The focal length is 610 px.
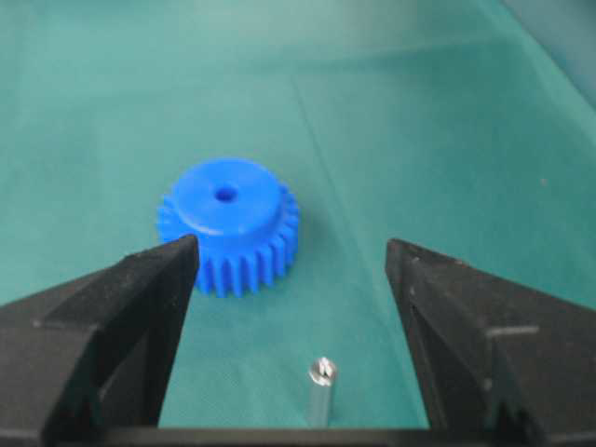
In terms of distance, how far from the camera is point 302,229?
0.373 meters

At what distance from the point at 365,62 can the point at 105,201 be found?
0.802 feet

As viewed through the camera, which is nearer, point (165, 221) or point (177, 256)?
point (177, 256)

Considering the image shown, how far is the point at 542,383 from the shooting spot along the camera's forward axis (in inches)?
3.26

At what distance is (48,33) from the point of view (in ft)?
1.711

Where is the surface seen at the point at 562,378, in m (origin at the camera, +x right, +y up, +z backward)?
(0.036, -0.020, -0.081)

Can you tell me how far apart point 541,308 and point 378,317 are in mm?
229

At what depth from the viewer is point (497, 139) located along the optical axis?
17.14 inches

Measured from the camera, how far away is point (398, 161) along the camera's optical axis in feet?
1.369

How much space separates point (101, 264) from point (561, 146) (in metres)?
0.323

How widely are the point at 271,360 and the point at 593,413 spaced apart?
243 millimetres

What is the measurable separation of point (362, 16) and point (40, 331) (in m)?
0.515

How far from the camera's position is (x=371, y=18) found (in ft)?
1.801

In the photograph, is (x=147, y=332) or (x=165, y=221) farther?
(x=165, y=221)

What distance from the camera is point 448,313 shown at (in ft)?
0.373

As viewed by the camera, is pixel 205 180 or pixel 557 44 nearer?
pixel 205 180

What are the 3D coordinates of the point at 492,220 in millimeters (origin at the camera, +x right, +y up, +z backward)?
(124, 8, -380)

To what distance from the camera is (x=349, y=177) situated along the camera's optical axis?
0.405 meters

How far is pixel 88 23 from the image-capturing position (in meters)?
0.532

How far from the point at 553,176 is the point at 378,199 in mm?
123

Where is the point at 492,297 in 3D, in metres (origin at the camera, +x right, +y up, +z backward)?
(0.036, -0.012, -0.109)

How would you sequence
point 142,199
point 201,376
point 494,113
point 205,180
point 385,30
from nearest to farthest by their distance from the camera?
point 201,376
point 205,180
point 142,199
point 494,113
point 385,30

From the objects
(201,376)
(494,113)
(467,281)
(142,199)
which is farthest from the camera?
(494,113)
